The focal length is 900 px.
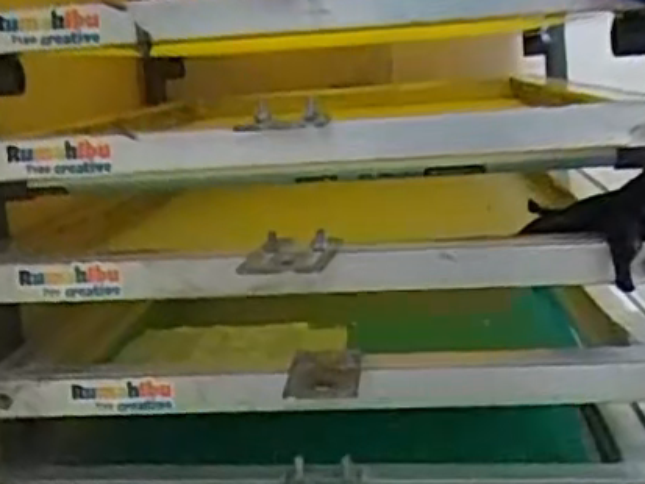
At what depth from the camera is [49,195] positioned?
2.243 ft

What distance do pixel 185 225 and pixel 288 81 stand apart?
1.632ft

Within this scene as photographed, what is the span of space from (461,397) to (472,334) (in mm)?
181

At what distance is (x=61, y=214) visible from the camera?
2.309ft

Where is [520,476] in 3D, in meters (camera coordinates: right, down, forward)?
(0.129, 0.153, 0.590)

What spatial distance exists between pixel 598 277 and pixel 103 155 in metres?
0.313

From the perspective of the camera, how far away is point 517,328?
0.755 m

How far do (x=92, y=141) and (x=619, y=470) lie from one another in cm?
40.3

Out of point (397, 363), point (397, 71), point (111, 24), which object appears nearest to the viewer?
point (111, 24)

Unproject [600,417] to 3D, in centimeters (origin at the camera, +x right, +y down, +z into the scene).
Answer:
(18.7, 11.8, 60.9)

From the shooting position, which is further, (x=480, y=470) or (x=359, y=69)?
(x=359, y=69)

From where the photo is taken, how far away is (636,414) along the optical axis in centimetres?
60.8

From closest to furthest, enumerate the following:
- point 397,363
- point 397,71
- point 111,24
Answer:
point 111,24 → point 397,363 → point 397,71

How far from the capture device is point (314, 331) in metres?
0.760

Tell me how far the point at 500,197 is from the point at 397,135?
0.296 m

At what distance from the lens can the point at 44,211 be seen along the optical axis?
0.702 meters

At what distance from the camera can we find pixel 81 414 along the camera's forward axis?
59.4 centimetres

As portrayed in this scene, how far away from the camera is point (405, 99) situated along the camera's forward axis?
1276 mm

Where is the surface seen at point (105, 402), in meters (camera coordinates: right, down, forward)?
(-0.143, 0.105, 0.590)

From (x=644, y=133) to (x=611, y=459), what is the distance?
22.3cm

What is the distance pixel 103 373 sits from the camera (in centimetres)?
59.3

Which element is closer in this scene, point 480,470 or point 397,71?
point 480,470

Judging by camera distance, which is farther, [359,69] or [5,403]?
[359,69]
